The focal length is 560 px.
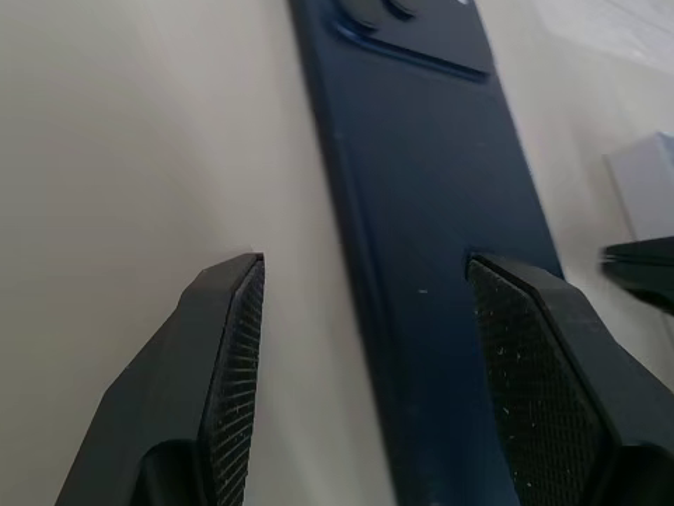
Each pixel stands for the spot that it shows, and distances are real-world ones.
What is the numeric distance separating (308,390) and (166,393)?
0.046 metres

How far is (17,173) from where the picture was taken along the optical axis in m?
0.086

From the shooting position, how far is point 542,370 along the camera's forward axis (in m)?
0.073

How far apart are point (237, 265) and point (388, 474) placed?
0.053m

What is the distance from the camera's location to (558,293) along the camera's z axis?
7.9cm

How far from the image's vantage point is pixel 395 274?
0.123m

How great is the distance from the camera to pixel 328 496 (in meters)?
0.103

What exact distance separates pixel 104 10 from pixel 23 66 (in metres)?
0.022

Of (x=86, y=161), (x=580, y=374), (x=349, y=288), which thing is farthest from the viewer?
(x=349, y=288)

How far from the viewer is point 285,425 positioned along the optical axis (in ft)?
0.332

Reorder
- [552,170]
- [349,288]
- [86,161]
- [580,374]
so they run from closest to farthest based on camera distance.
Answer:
[580,374], [86,161], [349,288], [552,170]

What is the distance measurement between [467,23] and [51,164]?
14.2 centimetres

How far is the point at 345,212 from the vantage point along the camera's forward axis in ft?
0.410

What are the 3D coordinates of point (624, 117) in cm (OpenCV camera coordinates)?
(13.4, -6.4, 25.9)

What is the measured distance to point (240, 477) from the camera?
3.25 inches

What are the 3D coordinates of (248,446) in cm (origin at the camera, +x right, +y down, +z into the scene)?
(-1.5, 3.2, 9.3)

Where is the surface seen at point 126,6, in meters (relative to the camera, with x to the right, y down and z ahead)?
(-0.043, -0.051, 0.109)

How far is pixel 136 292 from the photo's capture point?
0.090 metres

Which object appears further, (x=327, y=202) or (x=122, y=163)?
(x=327, y=202)

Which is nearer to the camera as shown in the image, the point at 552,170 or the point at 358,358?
the point at 358,358

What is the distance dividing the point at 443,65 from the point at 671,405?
0.409ft

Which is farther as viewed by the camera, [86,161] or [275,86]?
[275,86]

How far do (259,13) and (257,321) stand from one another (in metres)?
0.078
